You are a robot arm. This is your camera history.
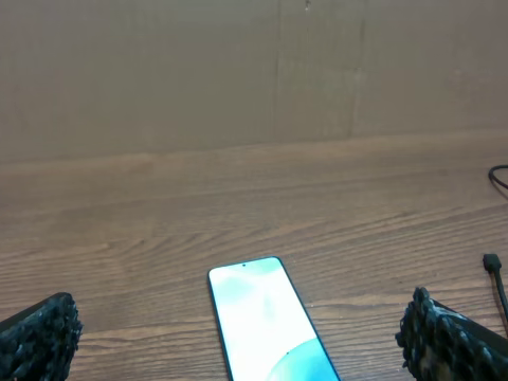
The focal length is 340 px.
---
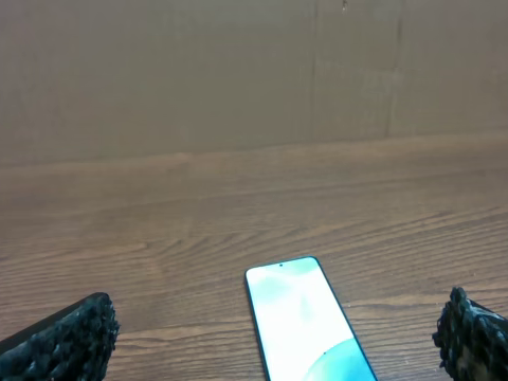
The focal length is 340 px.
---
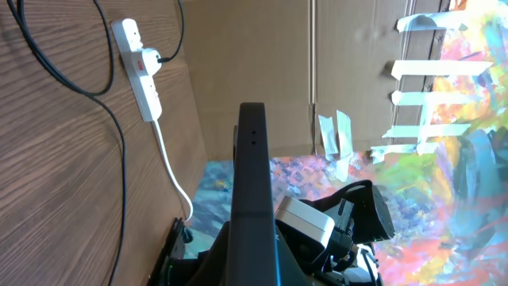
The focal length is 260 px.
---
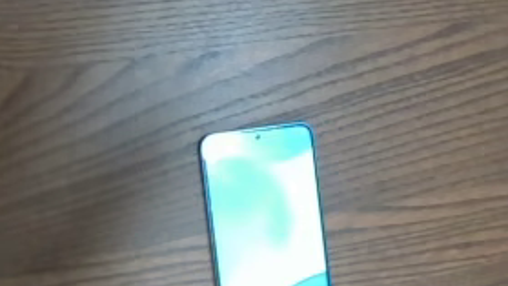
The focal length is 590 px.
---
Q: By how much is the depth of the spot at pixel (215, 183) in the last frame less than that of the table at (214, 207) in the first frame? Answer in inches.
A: 2.8 inches
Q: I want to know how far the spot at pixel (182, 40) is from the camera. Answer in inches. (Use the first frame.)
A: 21.3 inches
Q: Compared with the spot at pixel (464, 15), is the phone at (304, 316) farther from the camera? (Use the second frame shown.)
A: no
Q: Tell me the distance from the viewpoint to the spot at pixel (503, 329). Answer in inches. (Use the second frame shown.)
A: 2.7 inches
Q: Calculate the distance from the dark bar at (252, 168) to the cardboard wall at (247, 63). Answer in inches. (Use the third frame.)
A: 33.3 inches
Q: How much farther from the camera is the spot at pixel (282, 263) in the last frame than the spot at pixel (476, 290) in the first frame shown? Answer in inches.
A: 2.8 inches
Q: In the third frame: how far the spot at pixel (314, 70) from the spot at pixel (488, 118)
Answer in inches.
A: 26.5 inches
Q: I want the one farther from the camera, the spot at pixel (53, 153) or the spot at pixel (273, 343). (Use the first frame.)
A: the spot at pixel (53, 153)
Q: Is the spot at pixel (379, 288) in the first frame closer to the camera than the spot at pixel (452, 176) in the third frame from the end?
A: yes
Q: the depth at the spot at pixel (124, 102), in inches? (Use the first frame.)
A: 22.4 inches
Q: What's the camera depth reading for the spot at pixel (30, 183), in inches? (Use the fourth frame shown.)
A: 14.6 inches
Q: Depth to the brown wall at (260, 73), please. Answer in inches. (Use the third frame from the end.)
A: 22.7 inches
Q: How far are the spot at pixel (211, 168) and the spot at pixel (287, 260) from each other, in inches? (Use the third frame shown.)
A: 41.6 inches
